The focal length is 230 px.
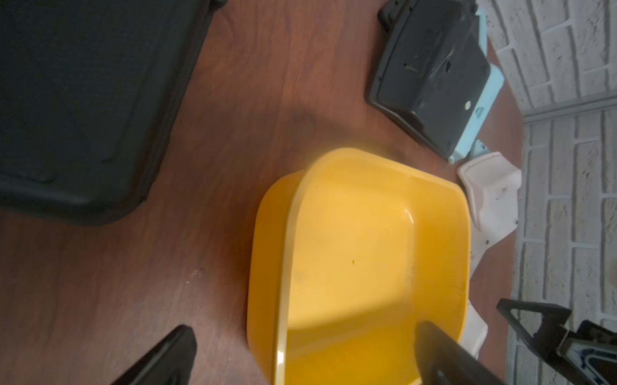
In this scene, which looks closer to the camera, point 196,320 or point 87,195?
point 87,195

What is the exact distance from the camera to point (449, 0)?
0.818 feet

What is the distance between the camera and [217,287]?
15.1cm

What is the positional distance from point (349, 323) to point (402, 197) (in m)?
0.137

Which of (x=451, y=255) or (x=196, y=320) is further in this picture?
(x=451, y=255)

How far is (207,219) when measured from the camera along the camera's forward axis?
0.148 meters

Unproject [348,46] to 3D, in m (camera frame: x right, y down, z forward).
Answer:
(0.040, -0.138, 0.238)

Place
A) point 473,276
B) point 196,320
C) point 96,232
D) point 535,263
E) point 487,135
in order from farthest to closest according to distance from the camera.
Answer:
point 535,263
point 487,135
point 473,276
point 196,320
point 96,232

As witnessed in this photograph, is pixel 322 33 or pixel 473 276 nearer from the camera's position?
pixel 322 33

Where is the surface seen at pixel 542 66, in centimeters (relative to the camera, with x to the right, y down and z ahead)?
(58.0, -29.3, 59.0)

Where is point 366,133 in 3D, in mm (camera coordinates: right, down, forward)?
(63, -60, 256)

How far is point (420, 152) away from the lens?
0.327 meters

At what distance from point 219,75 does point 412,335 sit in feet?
0.931

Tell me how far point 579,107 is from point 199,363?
3.311ft

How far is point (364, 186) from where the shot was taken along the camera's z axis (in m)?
0.226

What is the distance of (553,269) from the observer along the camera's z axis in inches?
23.77

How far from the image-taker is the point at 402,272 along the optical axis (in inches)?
10.97

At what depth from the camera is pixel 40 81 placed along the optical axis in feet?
0.243

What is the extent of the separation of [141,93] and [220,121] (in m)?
0.072

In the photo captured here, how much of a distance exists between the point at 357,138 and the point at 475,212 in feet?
0.928

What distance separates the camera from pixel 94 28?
0.080 m

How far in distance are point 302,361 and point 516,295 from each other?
2.473 ft

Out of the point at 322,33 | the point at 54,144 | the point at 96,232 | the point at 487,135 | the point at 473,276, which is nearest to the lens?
the point at 54,144
